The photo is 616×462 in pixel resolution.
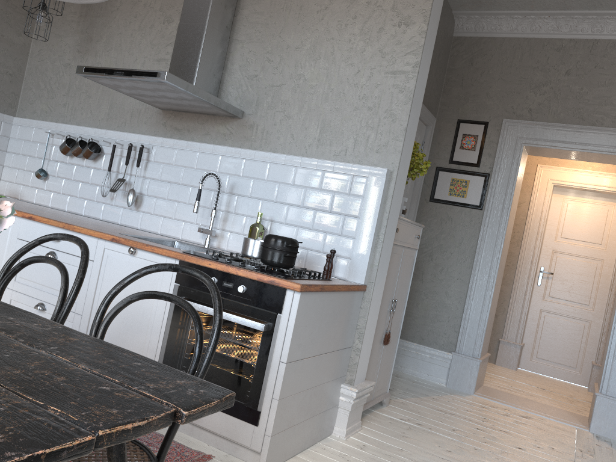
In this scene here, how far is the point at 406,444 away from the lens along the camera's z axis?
3054mm

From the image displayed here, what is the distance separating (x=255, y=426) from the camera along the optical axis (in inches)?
92.9

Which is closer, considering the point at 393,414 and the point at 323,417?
the point at 323,417

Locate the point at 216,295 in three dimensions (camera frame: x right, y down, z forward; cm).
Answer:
(-31, 18, 144)

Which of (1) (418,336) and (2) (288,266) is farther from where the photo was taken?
(1) (418,336)

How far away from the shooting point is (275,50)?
3.42 metres

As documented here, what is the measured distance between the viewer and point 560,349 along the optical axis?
20.1 feet

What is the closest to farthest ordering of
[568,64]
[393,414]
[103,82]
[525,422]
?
[103,82] < [393,414] < [525,422] < [568,64]

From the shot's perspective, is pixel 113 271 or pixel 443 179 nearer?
pixel 113 271

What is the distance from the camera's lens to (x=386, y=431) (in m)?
3.21

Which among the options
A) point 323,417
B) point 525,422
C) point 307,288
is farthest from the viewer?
point 525,422

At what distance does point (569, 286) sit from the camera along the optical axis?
6142 mm

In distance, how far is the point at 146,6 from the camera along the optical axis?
13.0ft

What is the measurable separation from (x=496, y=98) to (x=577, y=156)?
2.82 ft

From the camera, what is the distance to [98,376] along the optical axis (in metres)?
1.03

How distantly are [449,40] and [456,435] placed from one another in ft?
11.2

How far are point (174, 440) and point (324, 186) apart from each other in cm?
155

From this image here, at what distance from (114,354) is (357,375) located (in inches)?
78.3

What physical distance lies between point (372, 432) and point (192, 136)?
2.24 m

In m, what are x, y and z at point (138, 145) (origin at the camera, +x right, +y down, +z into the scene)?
(-1.37, -0.61, 3.79)

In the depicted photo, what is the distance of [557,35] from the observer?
15.0ft

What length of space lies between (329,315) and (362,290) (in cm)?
36

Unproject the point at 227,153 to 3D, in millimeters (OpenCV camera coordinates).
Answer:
(-670, -505, 3453)
